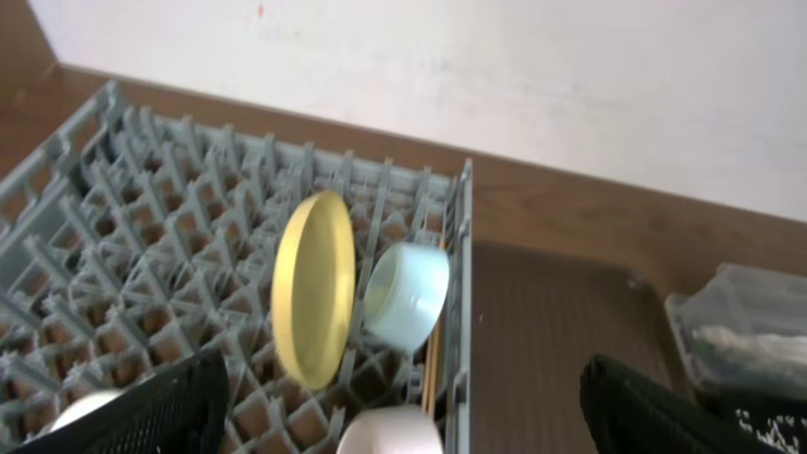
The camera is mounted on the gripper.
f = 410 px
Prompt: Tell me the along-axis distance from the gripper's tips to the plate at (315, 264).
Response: ~285 mm.

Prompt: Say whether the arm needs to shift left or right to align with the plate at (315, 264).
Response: Left.

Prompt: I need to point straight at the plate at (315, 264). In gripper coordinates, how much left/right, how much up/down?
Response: 92 mm to the left, then 143 mm down.

